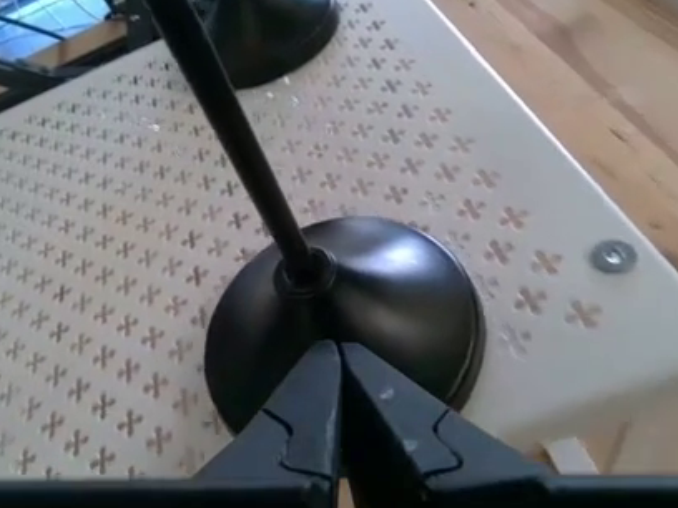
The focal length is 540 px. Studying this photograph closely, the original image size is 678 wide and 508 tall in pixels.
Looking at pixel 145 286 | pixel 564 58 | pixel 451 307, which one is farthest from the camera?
pixel 564 58

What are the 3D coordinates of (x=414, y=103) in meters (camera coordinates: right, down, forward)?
(0.025, -0.050, 0.183)

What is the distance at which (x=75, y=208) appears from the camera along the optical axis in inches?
7.82

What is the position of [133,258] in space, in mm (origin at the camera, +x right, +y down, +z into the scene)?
(-68, 1, 174)

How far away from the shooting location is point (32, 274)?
18.2 centimetres

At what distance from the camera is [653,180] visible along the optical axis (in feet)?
1.078

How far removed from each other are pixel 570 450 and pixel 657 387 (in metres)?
0.154

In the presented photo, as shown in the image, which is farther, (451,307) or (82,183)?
(82,183)

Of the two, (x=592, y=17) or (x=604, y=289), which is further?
(x=592, y=17)

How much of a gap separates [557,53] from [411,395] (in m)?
0.405

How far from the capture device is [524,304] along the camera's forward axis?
13.1 cm

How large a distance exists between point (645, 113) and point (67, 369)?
0.365m

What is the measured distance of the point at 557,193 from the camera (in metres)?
0.147

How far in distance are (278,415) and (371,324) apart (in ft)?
0.147

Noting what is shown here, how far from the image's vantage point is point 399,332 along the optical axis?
113 millimetres

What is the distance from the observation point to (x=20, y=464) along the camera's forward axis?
0.451 feet

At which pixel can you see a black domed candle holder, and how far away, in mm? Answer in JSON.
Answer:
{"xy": [346, 317], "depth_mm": 113}

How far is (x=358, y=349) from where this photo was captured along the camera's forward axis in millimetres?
99
